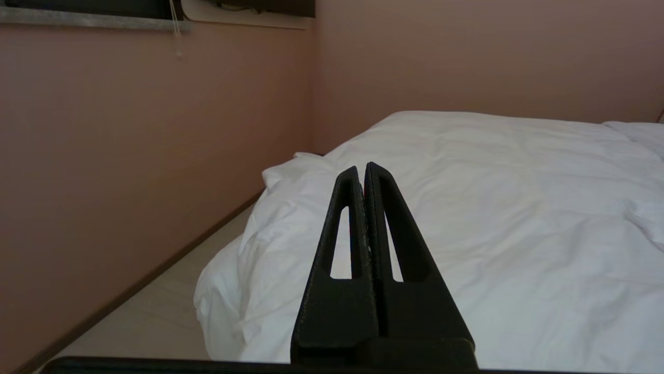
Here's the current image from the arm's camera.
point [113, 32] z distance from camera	1.17 metres.
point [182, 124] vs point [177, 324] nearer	Point [177, 324].
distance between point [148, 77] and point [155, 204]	0.52 metres.
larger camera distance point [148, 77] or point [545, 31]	Point [545, 31].
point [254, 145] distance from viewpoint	2.08 metres.
